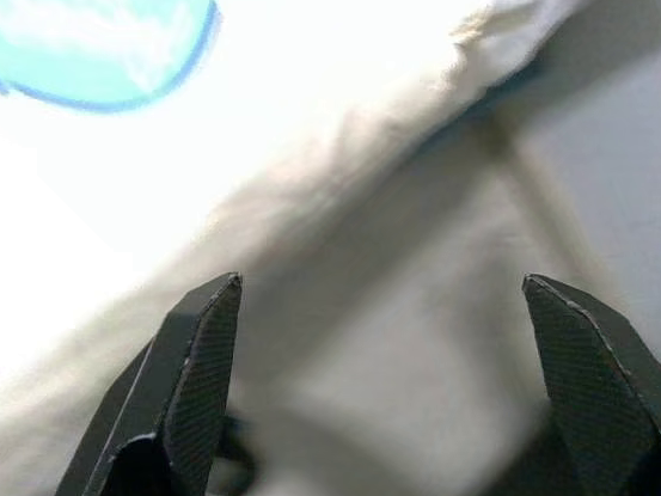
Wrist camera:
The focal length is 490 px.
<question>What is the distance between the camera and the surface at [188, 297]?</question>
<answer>About 3.9 in.</answer>
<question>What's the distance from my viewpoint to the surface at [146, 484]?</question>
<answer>About 2.8 in.</answer>
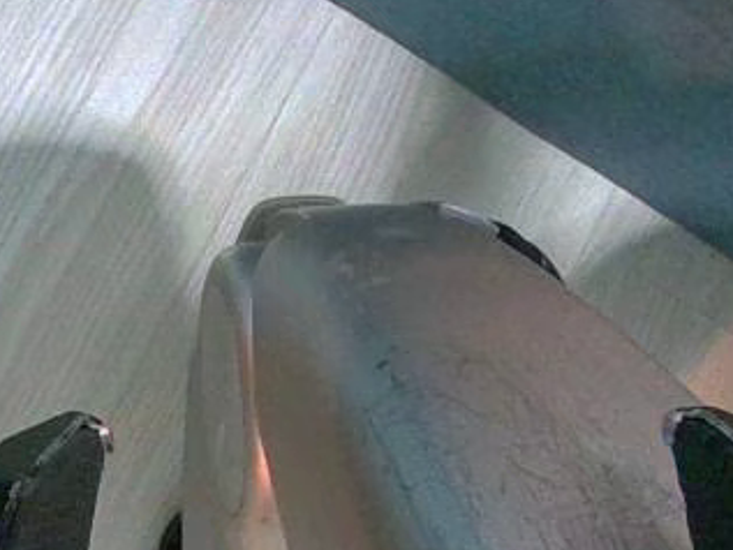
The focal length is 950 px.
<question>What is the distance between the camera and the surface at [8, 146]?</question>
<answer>About 20.8 in.</answer>
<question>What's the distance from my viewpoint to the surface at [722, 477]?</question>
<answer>About 3.7 in.</answer>
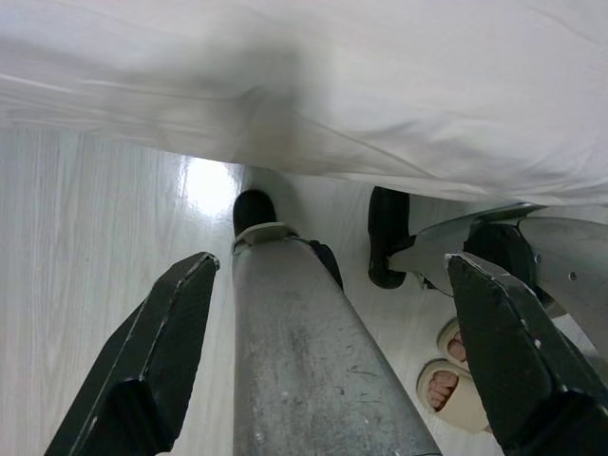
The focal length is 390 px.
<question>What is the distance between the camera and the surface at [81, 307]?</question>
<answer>About 26.1 in.</answer>
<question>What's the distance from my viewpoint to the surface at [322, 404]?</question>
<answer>About 5.3 in.</answer>
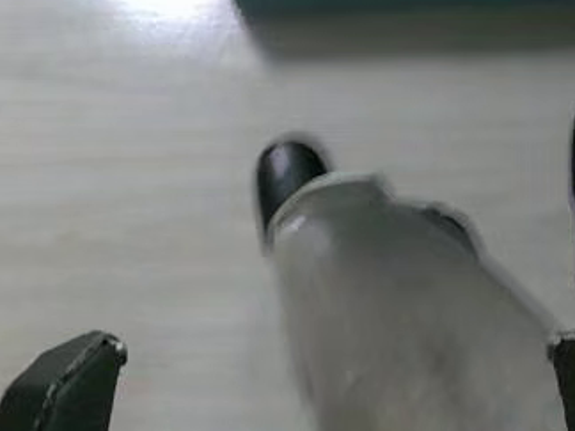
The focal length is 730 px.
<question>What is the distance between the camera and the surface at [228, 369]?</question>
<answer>About 26.4 in.</answer>
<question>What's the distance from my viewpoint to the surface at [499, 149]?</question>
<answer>About 25.7 in.</answer>
